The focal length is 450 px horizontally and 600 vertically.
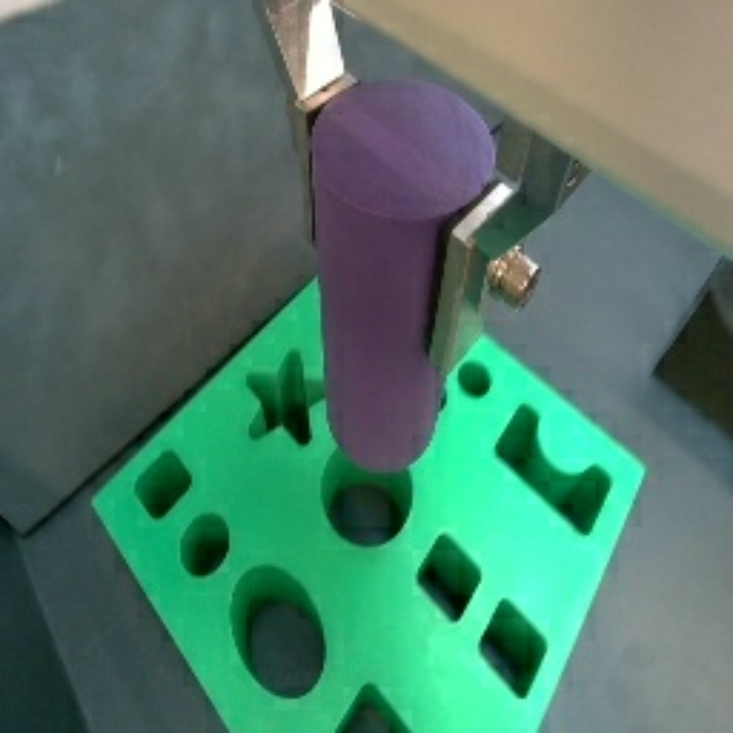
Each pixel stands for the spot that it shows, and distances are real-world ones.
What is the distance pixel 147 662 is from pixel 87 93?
0.898ft

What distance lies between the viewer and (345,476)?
0.952 feet

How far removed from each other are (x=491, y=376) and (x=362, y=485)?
101 mm

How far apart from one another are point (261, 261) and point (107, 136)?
0.12 metres

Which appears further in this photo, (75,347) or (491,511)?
(75,347)

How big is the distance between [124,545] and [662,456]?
14.12 inches

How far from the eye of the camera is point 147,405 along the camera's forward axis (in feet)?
1.04

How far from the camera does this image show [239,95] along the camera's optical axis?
0.35 m

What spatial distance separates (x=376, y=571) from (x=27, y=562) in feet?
0.73

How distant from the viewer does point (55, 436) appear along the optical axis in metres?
0.29

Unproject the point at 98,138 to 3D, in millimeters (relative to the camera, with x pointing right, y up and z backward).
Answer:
(-174, 117, -299)

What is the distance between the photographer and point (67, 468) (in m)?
0.29

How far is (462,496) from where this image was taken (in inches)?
10.00

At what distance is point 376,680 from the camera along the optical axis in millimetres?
211

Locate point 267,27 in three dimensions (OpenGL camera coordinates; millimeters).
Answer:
(-24, 68, -118)

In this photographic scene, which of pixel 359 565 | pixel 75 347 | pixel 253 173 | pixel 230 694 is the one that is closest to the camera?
pixel 230 694

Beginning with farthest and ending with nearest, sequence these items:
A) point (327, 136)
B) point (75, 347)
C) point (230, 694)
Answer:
point (75, 347)
point (230, 694)
point (327, 136)

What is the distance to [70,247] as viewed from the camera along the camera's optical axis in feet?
0.96

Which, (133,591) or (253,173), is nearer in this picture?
(133,591)

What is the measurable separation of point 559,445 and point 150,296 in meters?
0.28

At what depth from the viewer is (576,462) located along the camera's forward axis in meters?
0.27

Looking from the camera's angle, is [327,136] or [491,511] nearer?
[327,136]

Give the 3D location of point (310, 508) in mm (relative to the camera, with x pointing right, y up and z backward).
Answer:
(-26, -58, -249)
